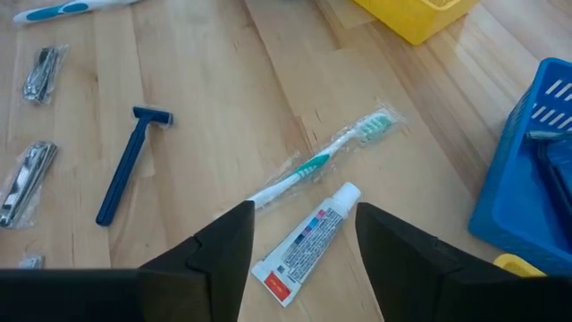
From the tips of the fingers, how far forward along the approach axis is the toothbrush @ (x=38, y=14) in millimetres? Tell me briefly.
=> Looks like 295 millimeters.
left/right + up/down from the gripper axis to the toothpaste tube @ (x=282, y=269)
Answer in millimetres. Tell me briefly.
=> You'd move 11 millimeters to the left and 91 millimeters down.
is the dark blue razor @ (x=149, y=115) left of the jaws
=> Yes.
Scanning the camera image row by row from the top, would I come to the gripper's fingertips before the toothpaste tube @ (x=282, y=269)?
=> Yes.
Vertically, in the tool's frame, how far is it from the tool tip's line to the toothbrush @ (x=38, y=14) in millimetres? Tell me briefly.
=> Just 101 millimeters up.
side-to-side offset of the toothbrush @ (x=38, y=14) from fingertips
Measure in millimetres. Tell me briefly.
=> Looks like 309 millimeters to the left.
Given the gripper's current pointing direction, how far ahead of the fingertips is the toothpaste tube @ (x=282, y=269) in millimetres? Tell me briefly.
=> Something like 75 millimeters.
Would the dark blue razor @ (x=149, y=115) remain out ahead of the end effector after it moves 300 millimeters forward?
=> No.
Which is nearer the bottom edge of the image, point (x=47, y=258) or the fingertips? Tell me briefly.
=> Point (x=47, y=258) is closer to the bottom edge than the fingertips.
